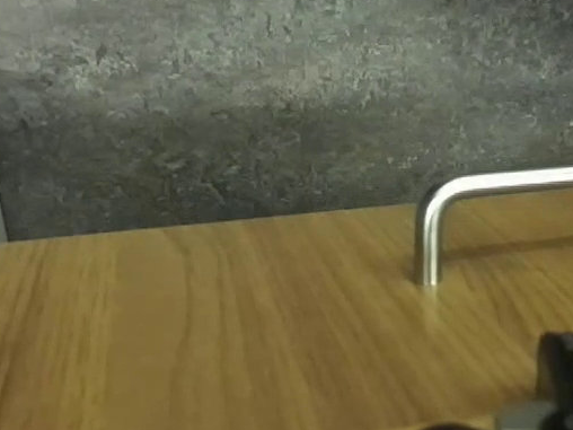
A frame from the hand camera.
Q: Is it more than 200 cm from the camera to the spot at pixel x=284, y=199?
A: No
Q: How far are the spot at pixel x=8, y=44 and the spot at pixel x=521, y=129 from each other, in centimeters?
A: The spot at pixel x=8, y=44 and the spot at pixel x=521, y=129 sit about 59.6 cm from each other.
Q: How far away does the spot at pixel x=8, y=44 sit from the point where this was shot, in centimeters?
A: The photo places the spot at pixel x=8, y=44 at a depth of 93.2 cm.
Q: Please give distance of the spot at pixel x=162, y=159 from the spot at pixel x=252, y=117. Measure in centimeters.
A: Between the spot at pixel x=162, y=159 and the spot at pixel x=252, y=117, the distance is 11.2 cm.
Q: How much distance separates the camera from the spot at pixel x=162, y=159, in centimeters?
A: The spot at pixel x=162, y=159 appears at a camera distance of 99.3 cm.
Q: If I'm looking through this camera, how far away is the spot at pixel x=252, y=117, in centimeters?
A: The camera sees the spot at pixel x=252, y=117 at a depth of 99.4 cm.
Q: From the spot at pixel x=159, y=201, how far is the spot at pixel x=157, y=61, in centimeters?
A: The distance separating the spot at pixel x=159, y=201 and the spot at pixel x=157, y=61 is roughly 16.0 cm.
